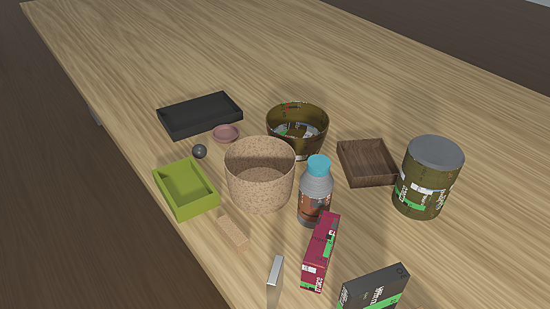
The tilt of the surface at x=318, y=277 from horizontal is 90°.
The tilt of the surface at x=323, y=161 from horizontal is 0°.
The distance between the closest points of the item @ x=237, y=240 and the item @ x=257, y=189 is 2.8cm.
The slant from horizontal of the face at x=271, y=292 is 90°.
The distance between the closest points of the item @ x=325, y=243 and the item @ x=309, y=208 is 1.4cm.
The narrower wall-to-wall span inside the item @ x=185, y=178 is 5.4cm.
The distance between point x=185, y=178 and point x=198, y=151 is 5.3cm.
